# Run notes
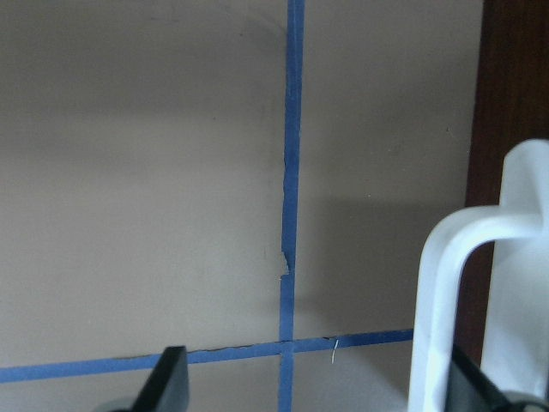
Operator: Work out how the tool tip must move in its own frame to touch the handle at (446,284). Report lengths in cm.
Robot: right: 5.1 centimetres, up: 3.1 centimetres, back: 1.0 centimetres
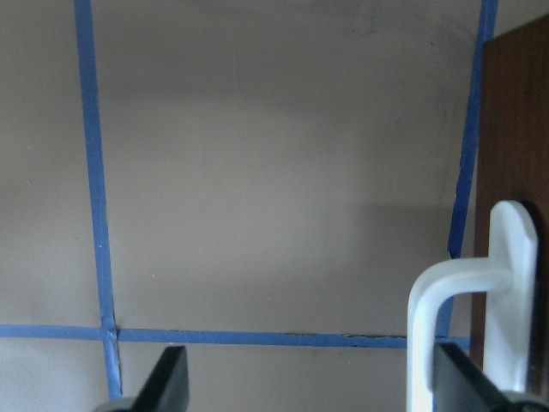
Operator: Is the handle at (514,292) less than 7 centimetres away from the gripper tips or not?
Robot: nope
